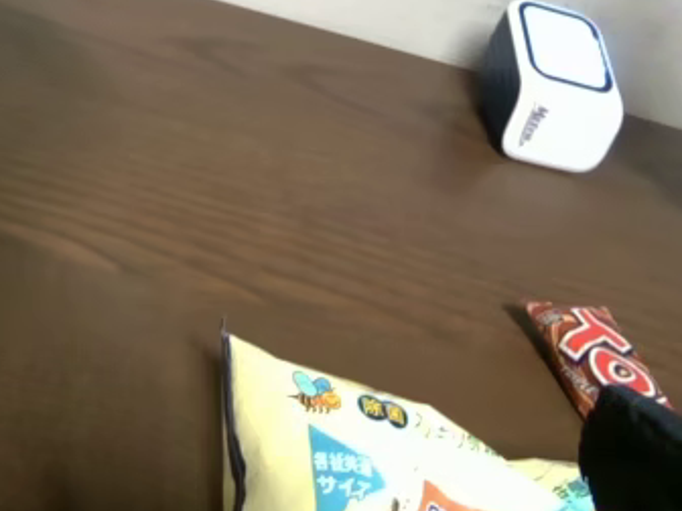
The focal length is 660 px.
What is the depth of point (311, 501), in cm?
18.8
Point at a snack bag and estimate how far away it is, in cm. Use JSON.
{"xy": [356, 473], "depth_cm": 19.9}
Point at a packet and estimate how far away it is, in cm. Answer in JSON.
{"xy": [595, 361], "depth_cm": 32.1}
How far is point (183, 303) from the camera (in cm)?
30.5
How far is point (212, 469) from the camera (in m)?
0.247
